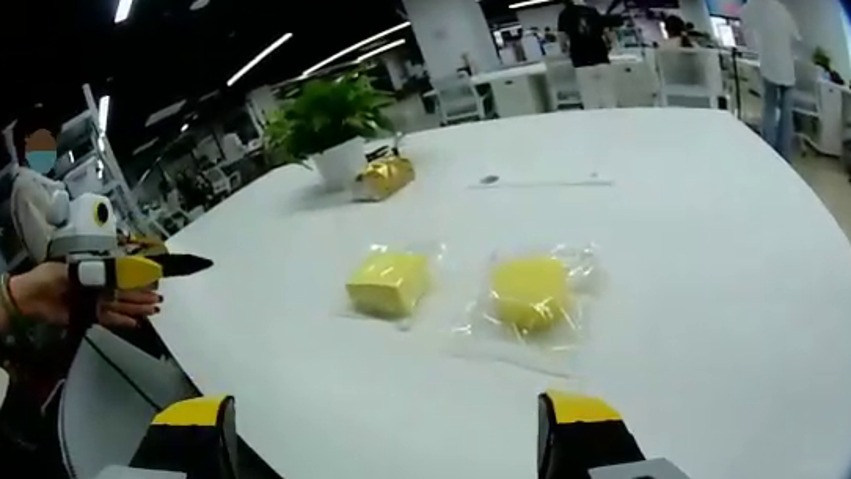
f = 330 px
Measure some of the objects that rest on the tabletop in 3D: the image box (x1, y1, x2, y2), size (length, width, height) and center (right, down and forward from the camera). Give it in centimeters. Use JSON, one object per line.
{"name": "yellow sponge", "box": [491, 256, 570, 333], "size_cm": [7.1, 6.2, 4.0], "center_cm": [10.5, 5.7, 30.7]}

